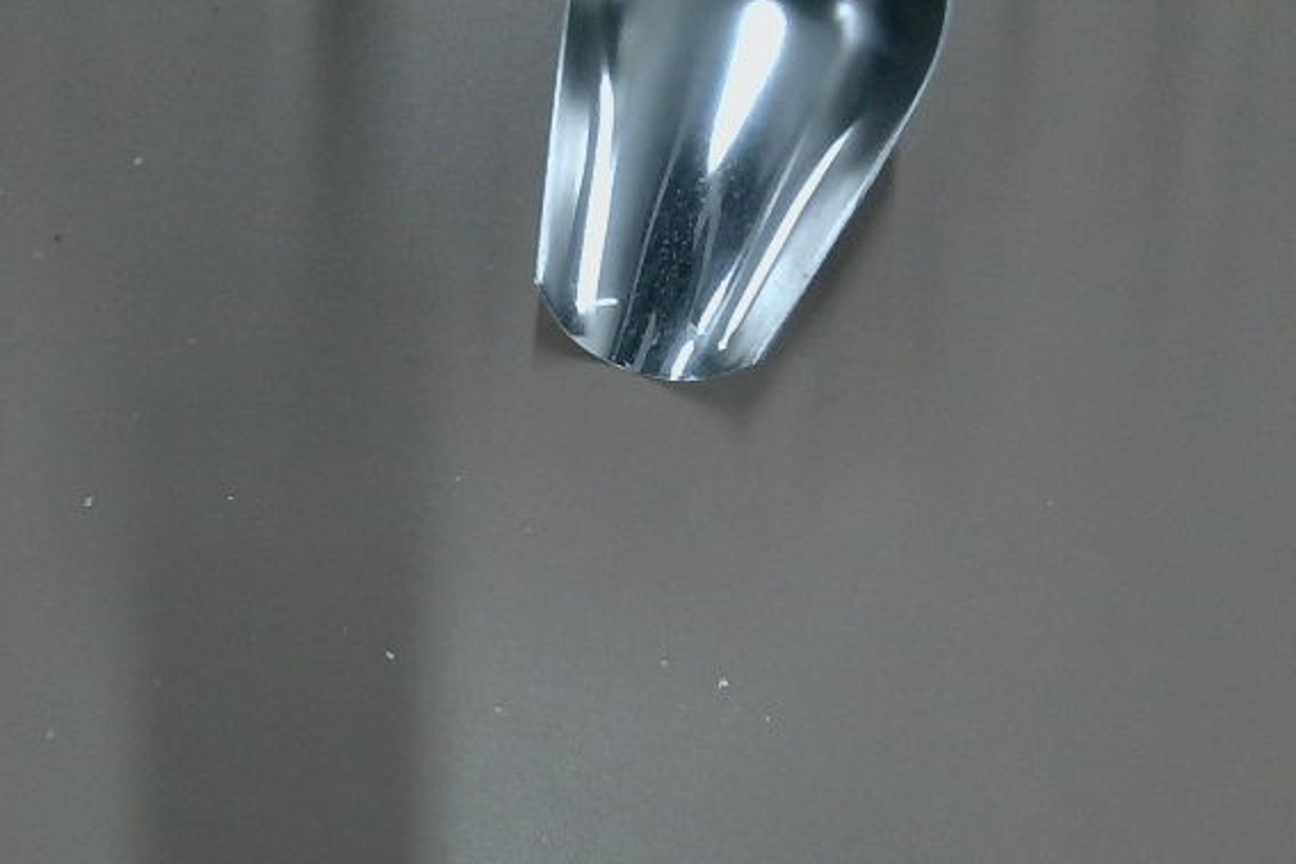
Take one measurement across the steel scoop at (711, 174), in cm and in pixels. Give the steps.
True size ≈ 8.8 cm
Opposite edges: (547, 158), (865, 190)
Size in pixels = sqrt((865 - 547)^2 + (190 - 158)^2) = 320 px
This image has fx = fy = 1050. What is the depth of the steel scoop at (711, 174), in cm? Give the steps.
Distance = focal length * true size / size in pixels = 1050 * 8.8 / 320 = 28.9 cm
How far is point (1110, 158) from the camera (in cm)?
31.1
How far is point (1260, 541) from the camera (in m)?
0.320
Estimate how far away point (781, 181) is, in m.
0.287
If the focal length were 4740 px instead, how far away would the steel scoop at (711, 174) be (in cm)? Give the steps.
Distance = focal length * true size / size in pixels = 4740 * 8.8 / 320 = 130.3 cm
